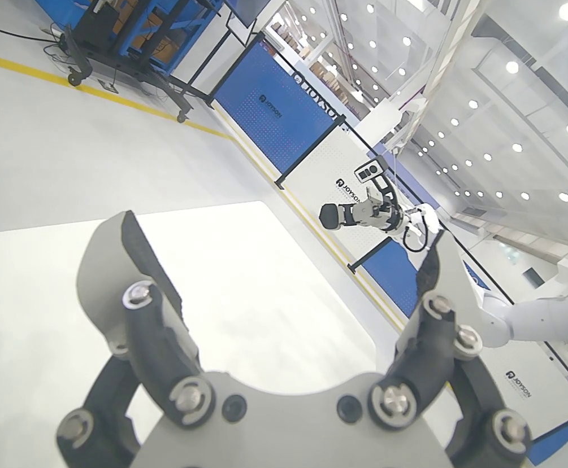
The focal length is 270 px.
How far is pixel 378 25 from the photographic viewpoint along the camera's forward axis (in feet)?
16.249

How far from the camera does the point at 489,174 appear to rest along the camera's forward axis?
586.5cm

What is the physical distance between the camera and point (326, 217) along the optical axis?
22.64 inches

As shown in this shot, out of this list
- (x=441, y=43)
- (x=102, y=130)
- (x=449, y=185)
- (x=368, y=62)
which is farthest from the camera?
(x=449, y=185)

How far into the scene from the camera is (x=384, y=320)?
3077 mm

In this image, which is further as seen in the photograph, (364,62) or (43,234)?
(364,62)

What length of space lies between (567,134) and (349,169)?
13.035 feet

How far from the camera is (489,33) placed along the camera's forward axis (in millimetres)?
3931

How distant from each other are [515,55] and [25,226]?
6029mm

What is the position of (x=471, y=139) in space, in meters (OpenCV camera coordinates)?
(4.174, -2.089, 5.619)

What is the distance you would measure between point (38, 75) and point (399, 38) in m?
5.806

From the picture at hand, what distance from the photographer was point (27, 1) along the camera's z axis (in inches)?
73.00

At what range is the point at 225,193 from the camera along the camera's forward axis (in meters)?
2.246

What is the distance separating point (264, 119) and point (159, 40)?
1549mm

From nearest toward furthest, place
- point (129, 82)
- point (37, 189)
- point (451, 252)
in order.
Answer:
point (451, 252) → point (37, 189) → point (129, 82)

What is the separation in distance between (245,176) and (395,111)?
3.749 m

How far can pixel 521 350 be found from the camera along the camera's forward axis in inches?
112.11

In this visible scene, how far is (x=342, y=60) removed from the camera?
5785 mm

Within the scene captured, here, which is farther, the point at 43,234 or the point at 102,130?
the point at 102,130

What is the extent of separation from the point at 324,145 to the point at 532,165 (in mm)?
4625

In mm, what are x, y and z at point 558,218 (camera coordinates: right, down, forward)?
(5721, -309, 5120)

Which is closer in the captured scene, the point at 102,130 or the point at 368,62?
the point at 102,130

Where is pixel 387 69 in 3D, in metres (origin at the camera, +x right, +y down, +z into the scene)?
(2.288, -3.639, 5.619)
